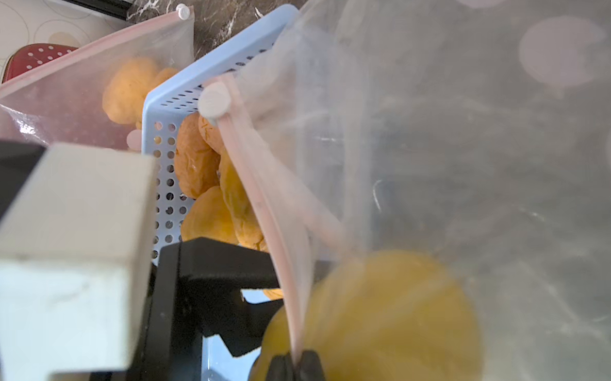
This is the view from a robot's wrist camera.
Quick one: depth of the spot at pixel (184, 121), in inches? 14.4 in.
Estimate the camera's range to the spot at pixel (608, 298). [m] 0.163 m.
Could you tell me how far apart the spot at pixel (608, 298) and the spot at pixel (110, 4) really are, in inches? 35.2 in.
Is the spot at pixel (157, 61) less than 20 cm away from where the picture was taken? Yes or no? No.
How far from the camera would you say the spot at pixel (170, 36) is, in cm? 42.0 cm.
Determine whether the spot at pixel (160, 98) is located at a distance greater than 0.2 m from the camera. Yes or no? Yes.
